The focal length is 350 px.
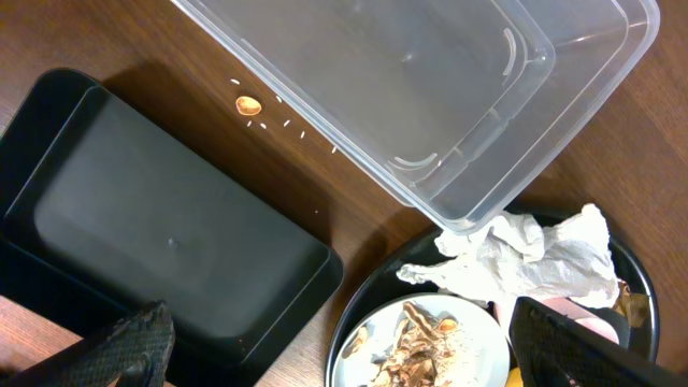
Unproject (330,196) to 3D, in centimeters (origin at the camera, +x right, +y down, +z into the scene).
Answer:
(-1.4, 0.2, 32.4)

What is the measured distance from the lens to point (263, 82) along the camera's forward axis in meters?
0.292

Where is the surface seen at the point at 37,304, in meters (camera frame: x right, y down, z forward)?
(-0.253, 0.091, 0.283)

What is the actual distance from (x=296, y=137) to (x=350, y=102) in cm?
5.7

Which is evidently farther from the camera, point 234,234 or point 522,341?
point 234,234

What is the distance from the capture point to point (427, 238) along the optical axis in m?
0.323

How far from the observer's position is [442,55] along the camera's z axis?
30.3 centimetres

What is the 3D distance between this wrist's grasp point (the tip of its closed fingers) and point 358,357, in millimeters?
294

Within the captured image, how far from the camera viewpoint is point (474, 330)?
36.0cm

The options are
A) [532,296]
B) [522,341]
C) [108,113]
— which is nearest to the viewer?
[522,341]

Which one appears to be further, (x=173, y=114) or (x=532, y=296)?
(x=532, y=296)

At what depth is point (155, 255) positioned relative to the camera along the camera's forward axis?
0.320m

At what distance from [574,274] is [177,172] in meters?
0.374

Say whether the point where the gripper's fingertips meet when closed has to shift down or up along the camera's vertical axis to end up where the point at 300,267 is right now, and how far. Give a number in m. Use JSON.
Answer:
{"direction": "down", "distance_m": 0.037}

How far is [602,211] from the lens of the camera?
0.357m

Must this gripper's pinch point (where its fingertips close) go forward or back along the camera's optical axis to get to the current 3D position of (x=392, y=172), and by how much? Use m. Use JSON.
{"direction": "forward", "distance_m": 0.222}

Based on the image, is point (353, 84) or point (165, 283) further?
point (165, 283)

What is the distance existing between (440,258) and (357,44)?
0.210 m

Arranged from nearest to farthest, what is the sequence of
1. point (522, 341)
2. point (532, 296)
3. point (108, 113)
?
point (522, 341) < point (108, 113) < point (532, 296)

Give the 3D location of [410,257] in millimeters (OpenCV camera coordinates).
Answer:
(61, 60, 334)

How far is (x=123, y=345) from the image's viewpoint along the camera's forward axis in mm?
74

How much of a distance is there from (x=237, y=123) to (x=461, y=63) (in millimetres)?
203

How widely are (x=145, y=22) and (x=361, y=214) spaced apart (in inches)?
9.50

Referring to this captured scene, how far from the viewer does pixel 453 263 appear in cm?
32.2

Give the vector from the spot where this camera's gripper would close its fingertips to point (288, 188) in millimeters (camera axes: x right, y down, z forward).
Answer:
(-51, -39, 224)

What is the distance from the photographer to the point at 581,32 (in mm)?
265
